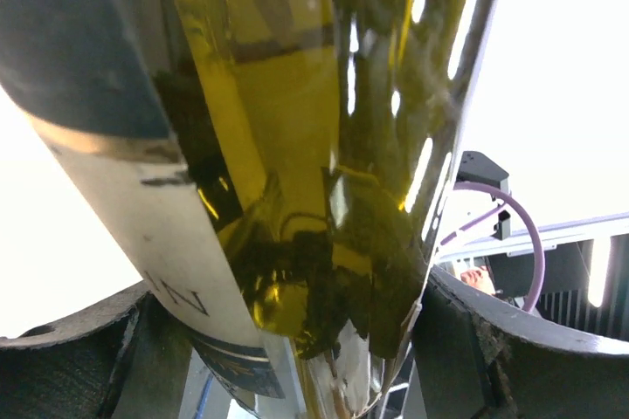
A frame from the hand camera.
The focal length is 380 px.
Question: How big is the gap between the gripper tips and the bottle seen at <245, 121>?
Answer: Around 10.0 centimetres, I'd say.

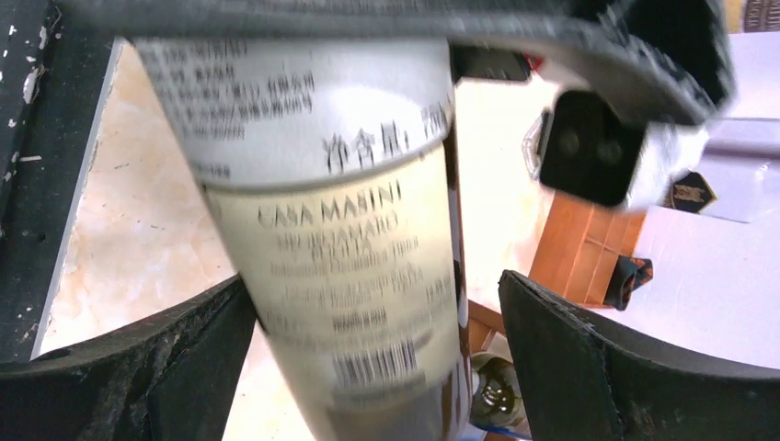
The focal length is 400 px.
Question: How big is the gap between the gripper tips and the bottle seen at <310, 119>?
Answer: Around 8.5 centimetres, I'd say.

